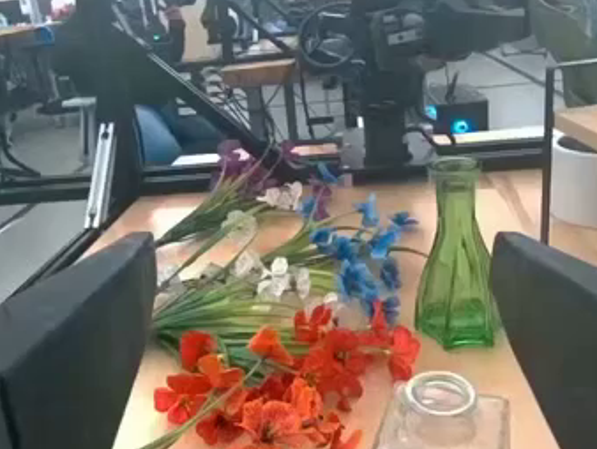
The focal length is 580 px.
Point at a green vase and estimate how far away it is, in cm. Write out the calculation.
Pixel: (454, 308)
Edge pixels: (443, 158), (459, 346)
Span in the image = √((459 - 443)² + (346 - 158)²) = 189 px
Physical span ≈ 13.3 cm
Distance from the camera = focal length · physical span / span in the image = 580 · 13.3 / 189 = 40.8 cm
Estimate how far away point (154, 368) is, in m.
0.420
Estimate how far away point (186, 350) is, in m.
0.395
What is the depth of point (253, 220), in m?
0.637
